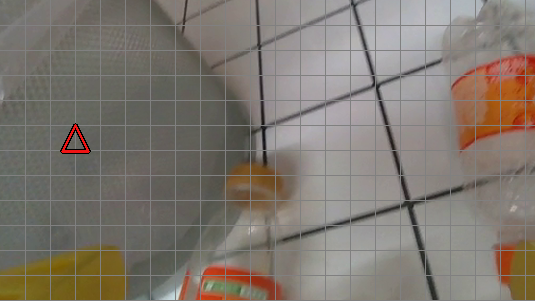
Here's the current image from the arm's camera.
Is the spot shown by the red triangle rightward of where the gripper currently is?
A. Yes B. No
B
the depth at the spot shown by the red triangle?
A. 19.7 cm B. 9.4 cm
A
